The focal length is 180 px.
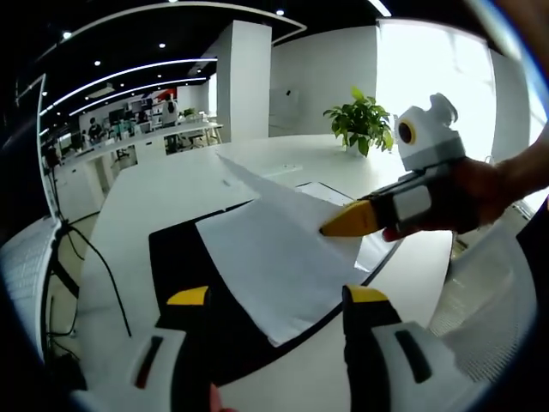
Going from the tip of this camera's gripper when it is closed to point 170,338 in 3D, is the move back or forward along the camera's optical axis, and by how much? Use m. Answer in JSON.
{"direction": "back", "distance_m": 0.069}

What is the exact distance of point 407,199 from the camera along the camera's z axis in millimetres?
114

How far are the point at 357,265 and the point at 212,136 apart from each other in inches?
143.94

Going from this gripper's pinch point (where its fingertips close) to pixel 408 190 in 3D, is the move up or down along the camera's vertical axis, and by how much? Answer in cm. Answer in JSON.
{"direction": "up", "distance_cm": 7.1}

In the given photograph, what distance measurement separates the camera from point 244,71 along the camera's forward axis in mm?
2222

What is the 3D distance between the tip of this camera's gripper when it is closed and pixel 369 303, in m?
0.060

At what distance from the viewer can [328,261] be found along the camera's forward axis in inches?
10.69

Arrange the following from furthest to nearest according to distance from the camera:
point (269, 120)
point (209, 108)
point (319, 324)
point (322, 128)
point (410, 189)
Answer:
point (209, 108), point (269, 120), point (322, 128), point (319, 324), point (410, 189)

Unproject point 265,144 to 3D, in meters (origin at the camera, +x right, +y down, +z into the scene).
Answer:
(-0.065, -0.356, 1.001)

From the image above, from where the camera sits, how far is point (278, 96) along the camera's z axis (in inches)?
124.10

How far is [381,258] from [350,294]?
228 mm

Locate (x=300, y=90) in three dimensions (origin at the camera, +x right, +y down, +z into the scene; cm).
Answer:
(43.6, -211.7, 280.5)

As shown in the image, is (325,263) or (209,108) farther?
(209,108)

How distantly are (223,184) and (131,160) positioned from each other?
452.5cm

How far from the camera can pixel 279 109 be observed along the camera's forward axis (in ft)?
10.744

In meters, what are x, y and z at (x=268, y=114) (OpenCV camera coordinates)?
(-0.154, -1.615, 2.898)

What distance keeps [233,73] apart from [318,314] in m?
2.990

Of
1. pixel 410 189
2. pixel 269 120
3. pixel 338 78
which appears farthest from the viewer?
pixel 269 120

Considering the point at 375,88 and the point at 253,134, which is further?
the point at 253,134

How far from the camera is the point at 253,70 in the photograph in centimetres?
228.8

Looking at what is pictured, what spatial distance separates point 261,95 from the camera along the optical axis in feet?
8.580

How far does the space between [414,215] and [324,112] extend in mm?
849

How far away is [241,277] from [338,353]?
17.2 cm

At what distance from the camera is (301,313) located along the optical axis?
0.200 meters

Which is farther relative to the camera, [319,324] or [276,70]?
[276,70]

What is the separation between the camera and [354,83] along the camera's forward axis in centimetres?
207.4

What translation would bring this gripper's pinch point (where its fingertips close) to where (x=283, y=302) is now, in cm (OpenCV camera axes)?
(0.5, 6.8, 9.9)
